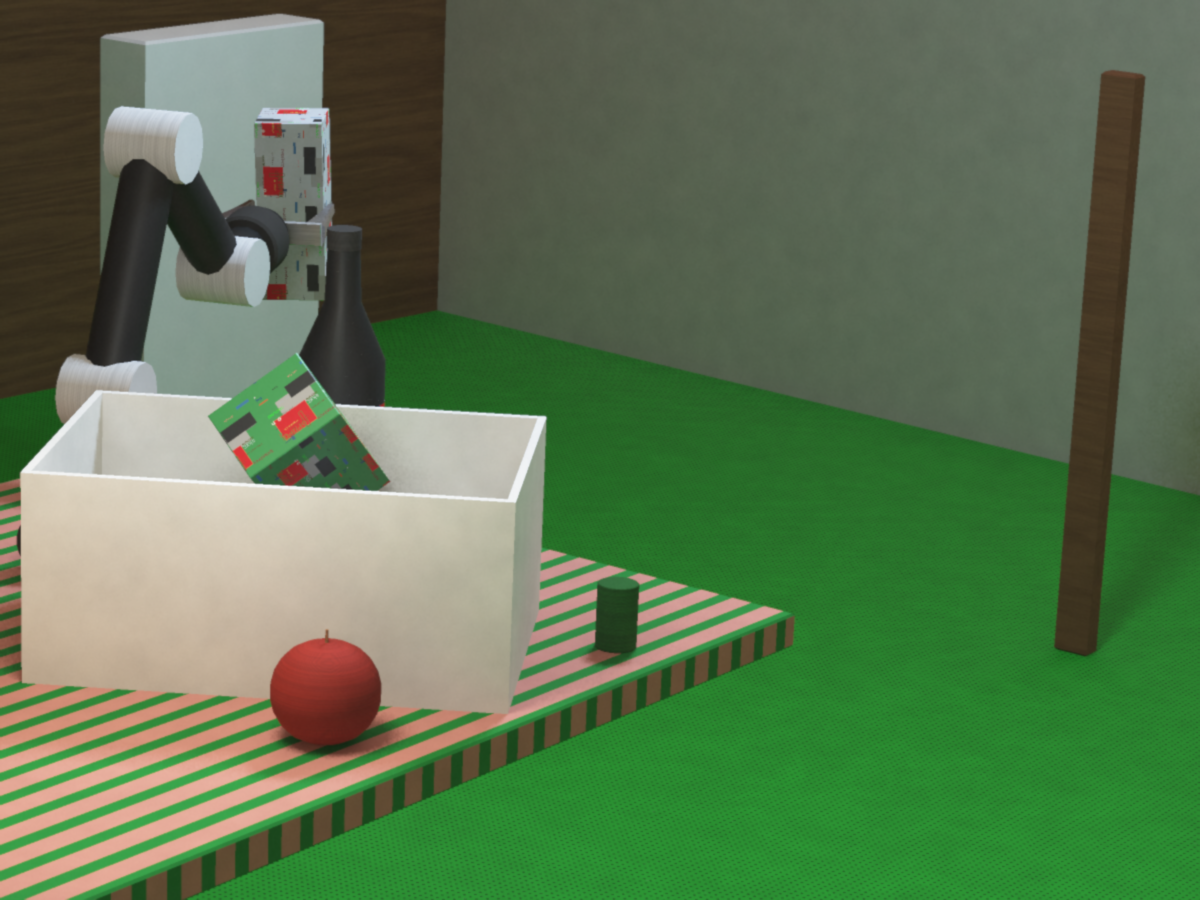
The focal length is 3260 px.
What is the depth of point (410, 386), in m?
6.189
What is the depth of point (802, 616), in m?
4.925
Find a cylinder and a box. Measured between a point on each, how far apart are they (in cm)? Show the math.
Cylinder: pixel (616, 614), depth ≈ 265.2 cm
Box: pixel (294, 191), depth ≈ 339.6 cm
Difference in the image plane ≈ 52.2 cm
Depth difference = 339.6 - 265.2 = 74.4 cm
Straight-line distance = sqrt(difference in the image plane^2 + depth difference^2) = sqrt(52.2^2 + 74.4^2) = 90.9 cm
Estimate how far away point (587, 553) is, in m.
5.193
